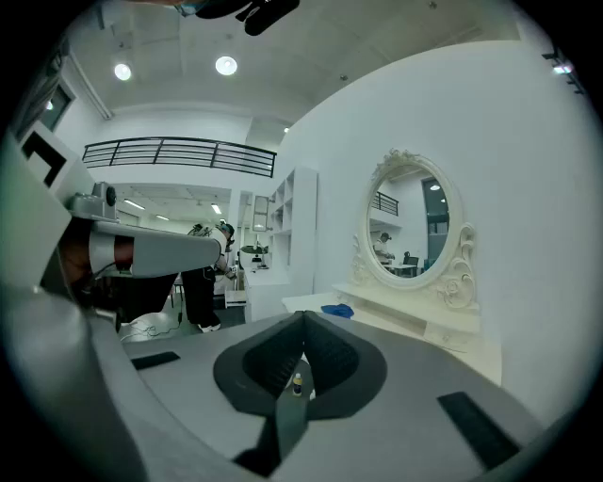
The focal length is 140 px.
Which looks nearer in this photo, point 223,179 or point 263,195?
point 263,195

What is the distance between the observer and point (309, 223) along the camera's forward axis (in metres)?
1.347

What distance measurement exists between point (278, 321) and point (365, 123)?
4.074 ft

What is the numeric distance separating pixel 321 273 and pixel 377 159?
97.7 cm

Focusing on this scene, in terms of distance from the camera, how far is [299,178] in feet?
4.321

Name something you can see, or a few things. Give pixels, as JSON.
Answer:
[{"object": "mirror", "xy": [415, 227]}, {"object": "cloth", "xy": [336, 310]}]

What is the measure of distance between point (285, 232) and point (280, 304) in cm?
75.5

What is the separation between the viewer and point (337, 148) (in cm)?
110.8

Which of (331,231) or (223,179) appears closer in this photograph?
(331,231)

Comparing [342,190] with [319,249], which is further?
[319,249]

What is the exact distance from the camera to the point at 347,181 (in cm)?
100.4

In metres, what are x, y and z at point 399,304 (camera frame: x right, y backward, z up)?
(0.404, -0.504, -0.263)

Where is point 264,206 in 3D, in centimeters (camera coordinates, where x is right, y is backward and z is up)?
(-61.1, -214.3, 55.1)

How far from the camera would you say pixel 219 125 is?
2.851 metres

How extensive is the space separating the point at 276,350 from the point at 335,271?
1.056 meters

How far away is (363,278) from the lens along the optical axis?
0.793m

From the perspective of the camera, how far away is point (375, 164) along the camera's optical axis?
0.764 m

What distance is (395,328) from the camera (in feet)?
1.533
